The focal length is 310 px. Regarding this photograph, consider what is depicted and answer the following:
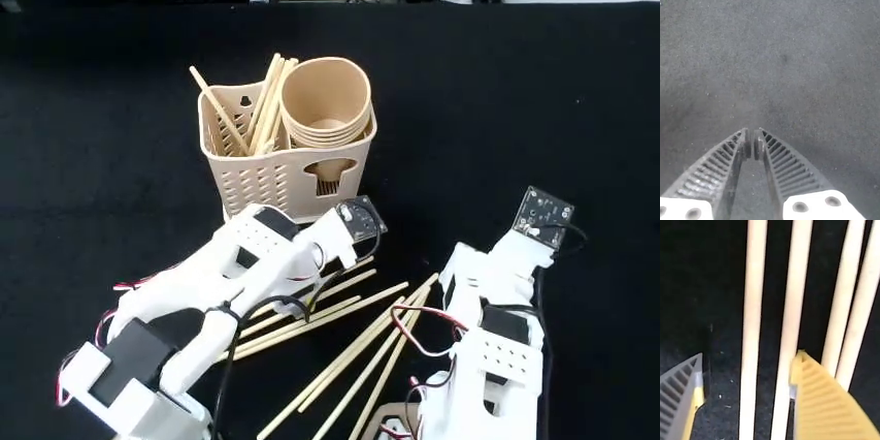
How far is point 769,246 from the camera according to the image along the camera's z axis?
107 mm

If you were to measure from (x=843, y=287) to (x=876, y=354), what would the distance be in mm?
31

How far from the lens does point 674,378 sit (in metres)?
0.105

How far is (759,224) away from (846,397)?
62 mm

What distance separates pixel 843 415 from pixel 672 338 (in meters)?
0.066

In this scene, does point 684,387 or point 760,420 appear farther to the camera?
point 760,420

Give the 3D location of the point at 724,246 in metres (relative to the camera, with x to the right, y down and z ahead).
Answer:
(-0.015, -0.028, 0.105)

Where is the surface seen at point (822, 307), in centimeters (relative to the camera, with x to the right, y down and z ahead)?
(1.9, -0.8, 11.8)

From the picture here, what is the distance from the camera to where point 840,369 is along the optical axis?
5.10 inches

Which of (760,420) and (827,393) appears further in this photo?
(760,420)

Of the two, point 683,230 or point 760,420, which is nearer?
point 683,230

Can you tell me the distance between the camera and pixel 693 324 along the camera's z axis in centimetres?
11.6

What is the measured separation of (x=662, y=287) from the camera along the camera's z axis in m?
0.109

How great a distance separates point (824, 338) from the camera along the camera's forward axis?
124 mm

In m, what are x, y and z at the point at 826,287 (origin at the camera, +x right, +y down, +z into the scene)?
(0.020, -0.015, 0.115)

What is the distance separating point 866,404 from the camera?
0.138 meters

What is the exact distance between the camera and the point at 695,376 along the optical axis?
11.0 cm

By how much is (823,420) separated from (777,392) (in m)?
0.042

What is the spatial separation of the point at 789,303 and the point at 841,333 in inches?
0.90

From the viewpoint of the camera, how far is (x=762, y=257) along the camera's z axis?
0.108 m

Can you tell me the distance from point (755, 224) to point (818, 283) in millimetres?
31
